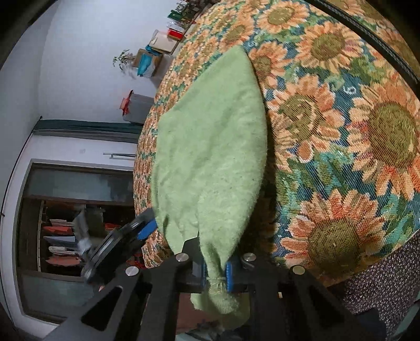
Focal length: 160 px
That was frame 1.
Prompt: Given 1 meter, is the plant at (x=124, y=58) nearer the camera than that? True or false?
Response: false

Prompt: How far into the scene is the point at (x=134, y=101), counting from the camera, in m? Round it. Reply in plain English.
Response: The point at (x=134, y=101) appears at a camera distance of 2.4 meters.

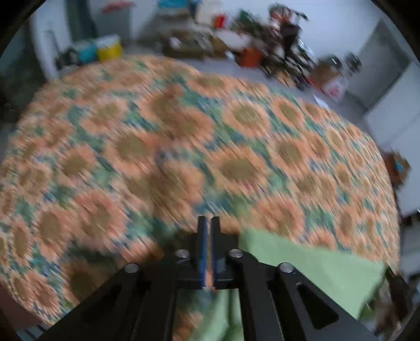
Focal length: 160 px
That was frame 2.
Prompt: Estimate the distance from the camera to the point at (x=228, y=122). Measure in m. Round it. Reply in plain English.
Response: The point at (x=228, y=122) is at a depth of 0.2 meters.

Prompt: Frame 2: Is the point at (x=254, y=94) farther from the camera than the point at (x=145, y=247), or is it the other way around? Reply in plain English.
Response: Between the point at (x=145, y=247) and the point at (x=254, y=94), the one that lies farther from the camera is the point at (x=254, y=94).

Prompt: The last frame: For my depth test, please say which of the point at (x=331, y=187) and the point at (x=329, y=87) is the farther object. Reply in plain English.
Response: Of the point at (x=331, y=187) and the point at (x=329, y=87), the more remote from the camera is the point at (x=329, y=87).

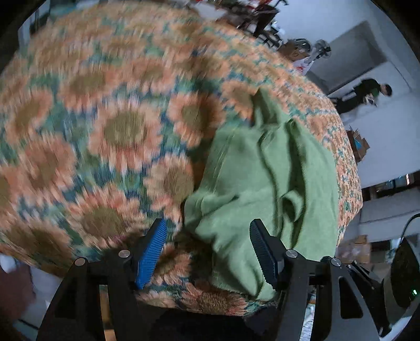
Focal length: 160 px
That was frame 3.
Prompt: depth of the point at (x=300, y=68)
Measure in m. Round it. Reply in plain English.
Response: Seen from the camera, the point at (x=300, y=68) lies at a depth of 2.0 meters.

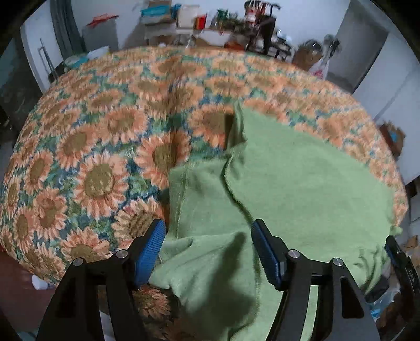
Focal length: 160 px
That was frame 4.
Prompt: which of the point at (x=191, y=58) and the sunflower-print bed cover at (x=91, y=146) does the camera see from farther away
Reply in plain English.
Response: For the point at (x=191, y=58) versus the sunflower-print bed cover at (x=91, y=146), the deeper object is the point at (x=191, y=58).

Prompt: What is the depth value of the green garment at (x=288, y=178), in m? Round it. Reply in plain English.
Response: Seen from the camera, the green garment at (x=288, y=178) lies at a depth of 0.2 meters.

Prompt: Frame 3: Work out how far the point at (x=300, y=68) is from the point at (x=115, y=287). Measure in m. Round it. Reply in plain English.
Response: Straight-line distance, the point at (x=300, y=68) to the point at (x=115, y=287): 3.2 meters.

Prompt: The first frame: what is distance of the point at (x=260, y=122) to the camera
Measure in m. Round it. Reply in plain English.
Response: From where the picture was taken, the point at (x=260, y=122) is about 0.1 meters away.

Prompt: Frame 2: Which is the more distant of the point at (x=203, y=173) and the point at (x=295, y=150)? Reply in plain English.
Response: Of the point at (x=203, y=173) and the point at (x=295, y=150), the camera is farther from the point at (x=295, y=150).

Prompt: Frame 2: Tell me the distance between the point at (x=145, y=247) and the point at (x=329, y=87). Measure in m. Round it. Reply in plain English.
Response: Straight-line distance, the point at (x=145, y=247) to the point at (x=329, y=87): 3.0 meters.

